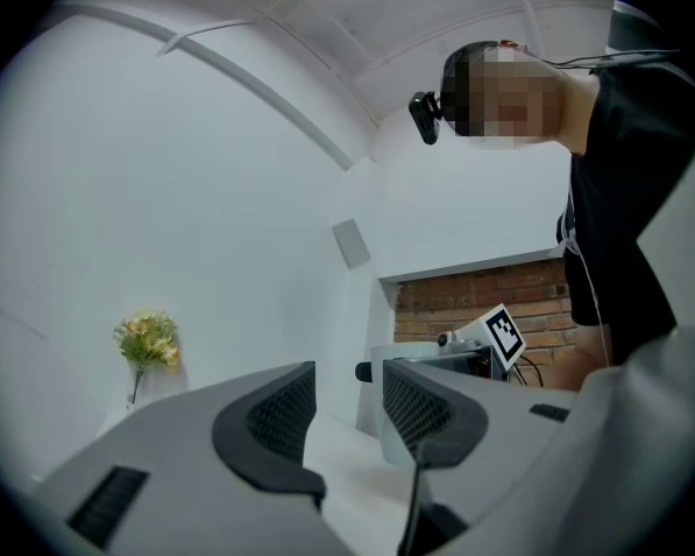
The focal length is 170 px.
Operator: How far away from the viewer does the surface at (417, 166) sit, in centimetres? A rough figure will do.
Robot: 92 centimetres.
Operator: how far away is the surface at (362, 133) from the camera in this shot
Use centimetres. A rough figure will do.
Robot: 119 centimetres.
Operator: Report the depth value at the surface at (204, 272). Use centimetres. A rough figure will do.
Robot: 43 centimetres.
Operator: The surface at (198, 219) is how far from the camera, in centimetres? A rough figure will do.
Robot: 43 centimetres.
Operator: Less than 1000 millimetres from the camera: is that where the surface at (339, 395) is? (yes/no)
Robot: Yes.
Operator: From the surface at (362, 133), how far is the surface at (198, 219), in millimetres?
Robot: 1379 millimetres.
